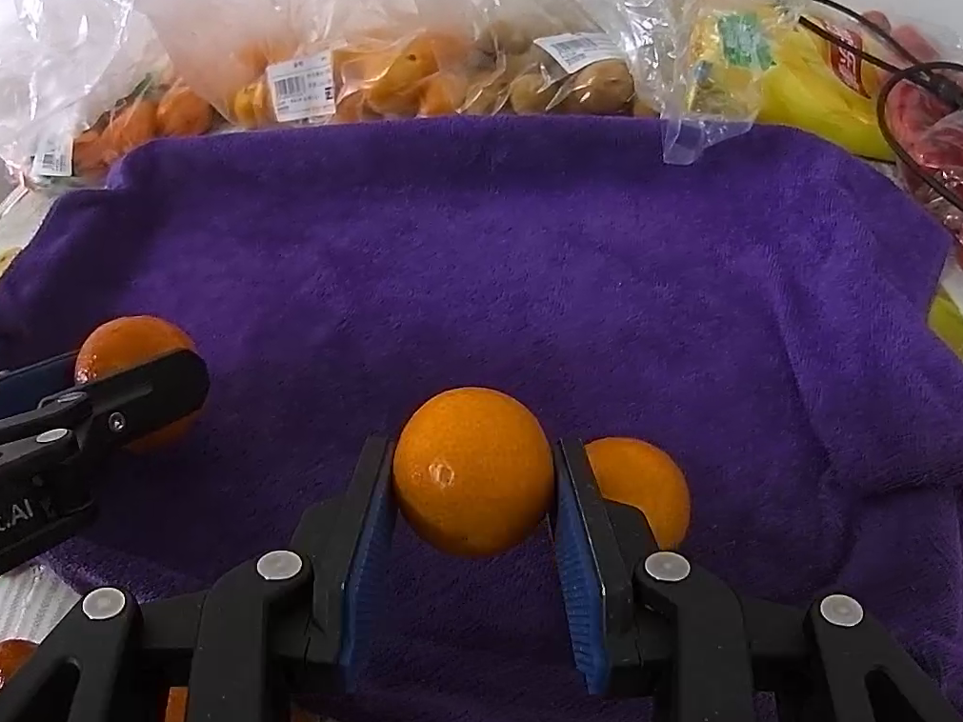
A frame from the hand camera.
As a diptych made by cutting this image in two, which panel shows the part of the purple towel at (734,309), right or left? right
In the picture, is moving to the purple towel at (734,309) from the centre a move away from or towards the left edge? away from
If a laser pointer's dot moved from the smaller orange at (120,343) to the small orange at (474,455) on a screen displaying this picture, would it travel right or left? right
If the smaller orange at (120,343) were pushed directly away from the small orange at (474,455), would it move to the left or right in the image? left
